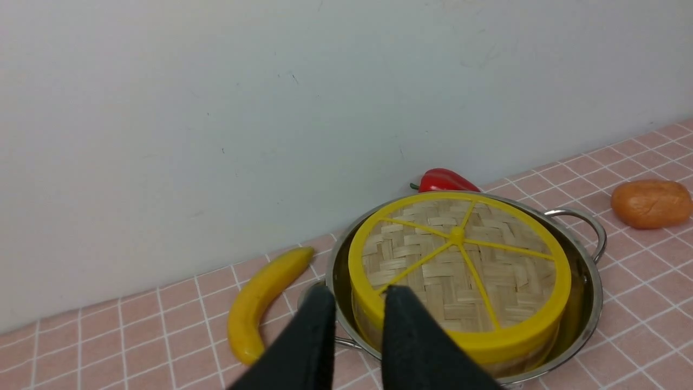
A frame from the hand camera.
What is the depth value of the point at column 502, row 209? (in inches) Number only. 21.7
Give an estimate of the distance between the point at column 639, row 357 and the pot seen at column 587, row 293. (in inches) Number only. 3.4
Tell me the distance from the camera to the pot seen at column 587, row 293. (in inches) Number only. 19.1
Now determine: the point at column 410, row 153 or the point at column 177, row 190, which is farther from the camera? point at column 410, row 153
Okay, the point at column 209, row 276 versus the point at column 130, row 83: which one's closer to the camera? point at column 130, row 83
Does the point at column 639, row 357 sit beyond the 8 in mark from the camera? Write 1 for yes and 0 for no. 1
